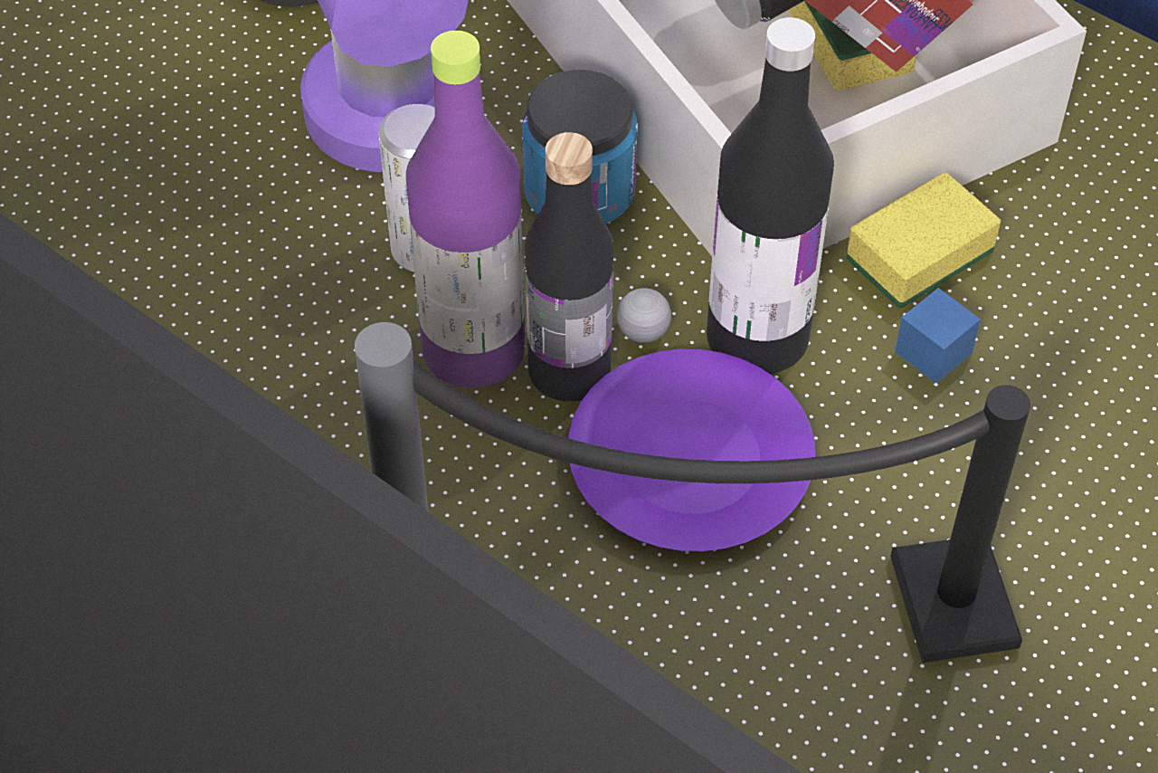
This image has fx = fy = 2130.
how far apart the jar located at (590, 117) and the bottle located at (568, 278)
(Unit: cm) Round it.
20 cm

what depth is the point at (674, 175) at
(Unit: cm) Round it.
162 cm

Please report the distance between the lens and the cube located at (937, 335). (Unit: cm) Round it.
152 cm

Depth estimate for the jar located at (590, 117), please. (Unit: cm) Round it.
157 cm

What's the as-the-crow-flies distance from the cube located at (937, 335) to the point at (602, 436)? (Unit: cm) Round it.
25 cm

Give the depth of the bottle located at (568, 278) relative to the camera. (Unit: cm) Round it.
142 cm

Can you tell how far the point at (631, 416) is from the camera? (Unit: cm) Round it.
152 cm

